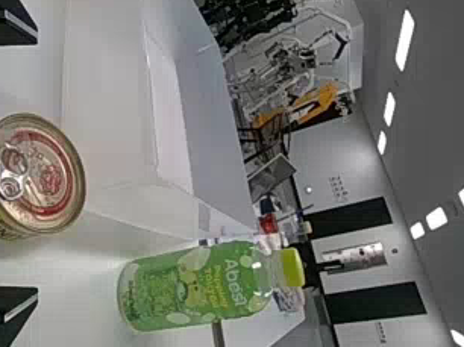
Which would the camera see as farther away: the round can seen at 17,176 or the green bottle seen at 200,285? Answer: green bottle
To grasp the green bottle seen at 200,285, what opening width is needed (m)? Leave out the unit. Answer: 0.06
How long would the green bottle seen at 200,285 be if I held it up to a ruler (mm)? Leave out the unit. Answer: 154
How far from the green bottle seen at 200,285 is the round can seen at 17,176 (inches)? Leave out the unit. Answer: 6
